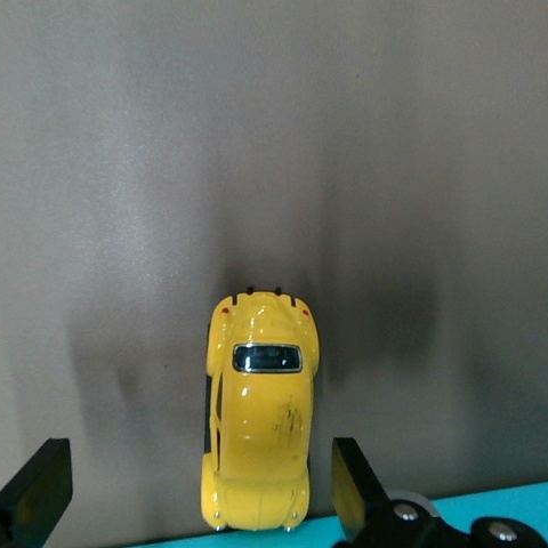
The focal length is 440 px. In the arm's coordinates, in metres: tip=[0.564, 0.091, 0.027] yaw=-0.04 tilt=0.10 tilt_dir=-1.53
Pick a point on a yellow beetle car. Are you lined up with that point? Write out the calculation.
Yellow beetle car: at (264, 337)
Going straight down, the gripper lands at: (204, 427)
Error right in the picture ≈ 0.023 m
Error up in the picture ≈ 0.039 m
Picture right, in the arm's axes = (cos(yaw), sin(yaw)) = (cos(-0.04), sin(-0.04)) = (0.999, -0.040)
Picture up, in the arm's axes = (-sin(yaw), cos(yaw)) = (0.040, 0.999)
Move = error right × picture right + error up × picture up = 0.023 × (0.999, -0.040) + 0.039 × (0.040, 0.999) = (0.025, 0.038) m
Target = tip + move = (0.564, 0.091) + (0.025, 0.038) = (0.589, 0.129) m
Length of the move = √(0.025² + 0.038²) = 0.045 m
Lined up (within 0.02 m)? 0.045 ≥ 0.02, so no
